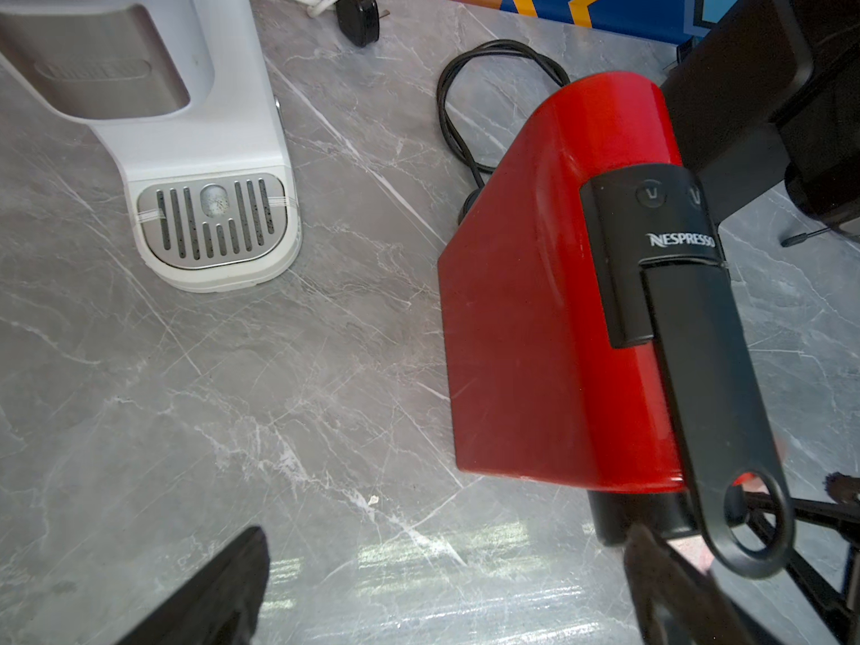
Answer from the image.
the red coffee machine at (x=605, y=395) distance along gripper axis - 6.1 centimetres
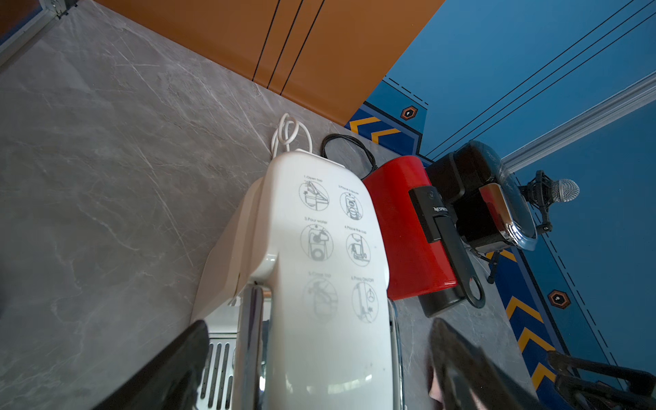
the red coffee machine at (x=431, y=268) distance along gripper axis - 16.0 centimetres
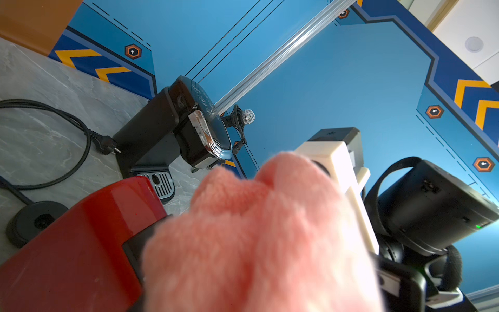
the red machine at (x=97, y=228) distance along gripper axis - 6.4 centimetres
